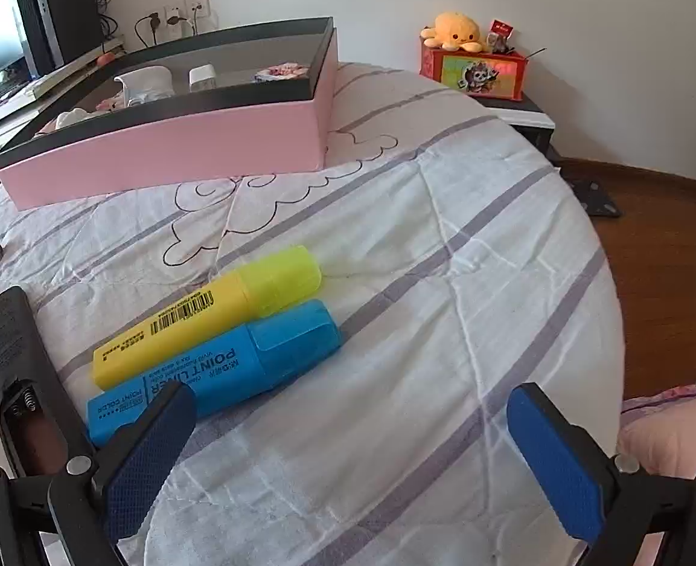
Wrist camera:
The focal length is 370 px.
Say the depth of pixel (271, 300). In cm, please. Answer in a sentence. The camera is separated from pixel (271, 300) by 13.8 cm.
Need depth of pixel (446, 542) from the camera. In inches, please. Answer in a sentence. Pixel (446, 542) lies at roughly 3.4 in from the camera.
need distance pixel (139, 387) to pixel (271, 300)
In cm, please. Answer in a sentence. The estimated distance from pixel (271, 300) to pixel (139, 387) is 6.1 cm.
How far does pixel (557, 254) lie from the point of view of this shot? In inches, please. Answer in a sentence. From where the picture was taken, pixel (557, 254) is about 6.3 in away.
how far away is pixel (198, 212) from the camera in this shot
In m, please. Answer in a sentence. Relative to the camera, pixel (198, 212) sits at a depth of 0.197 m.
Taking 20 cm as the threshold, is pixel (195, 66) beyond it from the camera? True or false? true
